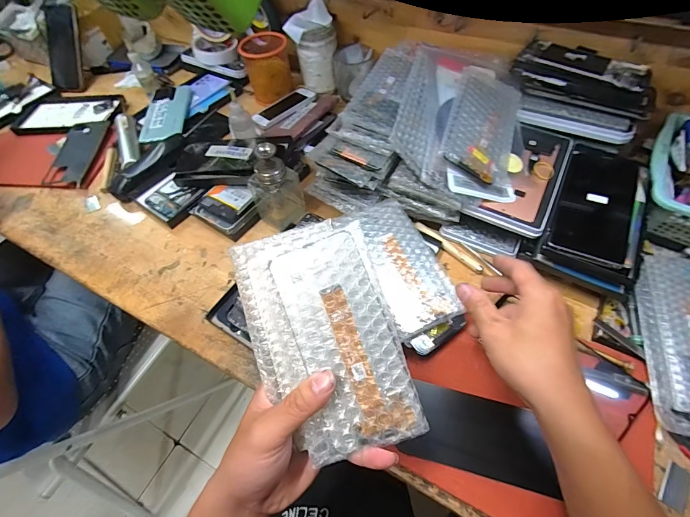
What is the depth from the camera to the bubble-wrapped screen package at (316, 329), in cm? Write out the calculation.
Edges: (288, 231), (360, 448)
Actual size across the line of sight ≈ 17.9 cm
Apparent size = sqrt((360 - 288)^2 + (448 - 231)^2) = 229 px
Focal length ≈ 350 px
Depth = focal length * actual size / apparent size = 350 * 17.9 / 229 = 27.4 cm
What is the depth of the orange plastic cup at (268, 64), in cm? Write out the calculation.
Edges: (257, 32), (281, 98)
Actual size across the line of sight ≈ 13.6 cm
Apparent size = sqrt((281 - 257)^2 + (98 - 32)^2) = 70 px
Depth = focal length * actual size / apparent size = 350 * 13.6 / 70 = 68.0 cm
